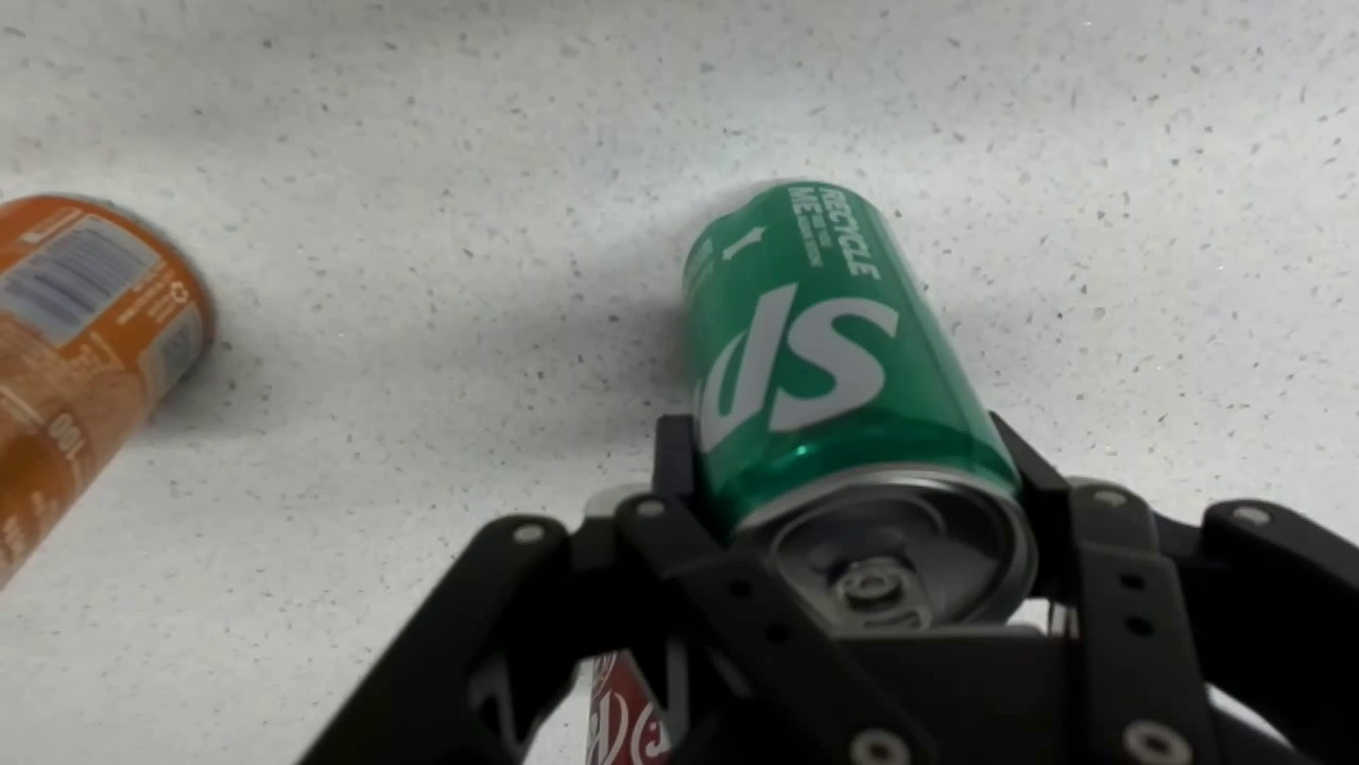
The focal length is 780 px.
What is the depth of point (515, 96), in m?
0.183
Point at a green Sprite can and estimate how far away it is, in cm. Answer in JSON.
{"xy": [861, 481], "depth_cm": 12.3}
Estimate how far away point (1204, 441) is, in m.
0.254
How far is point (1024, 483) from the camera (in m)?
0.134
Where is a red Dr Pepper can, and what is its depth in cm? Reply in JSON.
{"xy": [616, 697], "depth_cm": 23.3}
